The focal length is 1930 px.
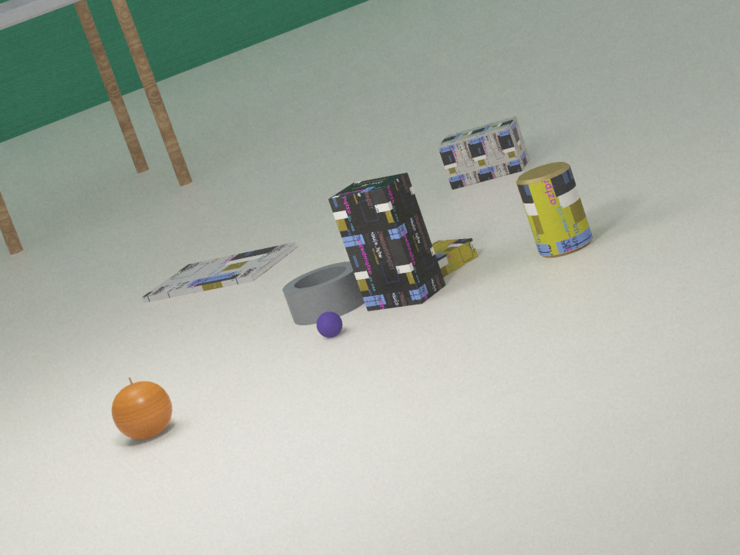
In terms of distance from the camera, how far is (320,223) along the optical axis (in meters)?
3.226

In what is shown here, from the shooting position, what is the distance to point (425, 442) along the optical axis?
2020mm

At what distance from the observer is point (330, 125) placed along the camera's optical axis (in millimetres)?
4135

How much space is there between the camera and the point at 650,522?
1.642 m

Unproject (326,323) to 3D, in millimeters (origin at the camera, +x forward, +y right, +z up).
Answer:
(2509, -57, -60)

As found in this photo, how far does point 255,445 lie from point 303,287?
0.518m

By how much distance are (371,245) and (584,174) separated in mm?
513

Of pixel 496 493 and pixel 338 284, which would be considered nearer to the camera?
pixel 496 493

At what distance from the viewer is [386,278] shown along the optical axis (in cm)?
255.3

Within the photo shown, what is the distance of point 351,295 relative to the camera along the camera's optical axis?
8.602 ft

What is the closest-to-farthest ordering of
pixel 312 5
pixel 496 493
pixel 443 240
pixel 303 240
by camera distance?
pixel 496 493 → pixel 443 240 → pixel 303 240 → pixel 312 5

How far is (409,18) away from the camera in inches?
212.66

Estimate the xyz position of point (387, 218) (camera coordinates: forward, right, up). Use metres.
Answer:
(2.513, 0.023, 0.077)

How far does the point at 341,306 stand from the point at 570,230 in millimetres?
329

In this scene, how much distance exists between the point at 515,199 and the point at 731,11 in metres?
1.116

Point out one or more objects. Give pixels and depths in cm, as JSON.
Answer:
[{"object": "box", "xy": [387, 242], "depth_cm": 252.9}, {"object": "ball", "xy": [329, 324], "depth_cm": 250.9}]

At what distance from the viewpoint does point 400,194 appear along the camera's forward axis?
2528 millimetres

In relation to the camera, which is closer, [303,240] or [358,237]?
[358,237]
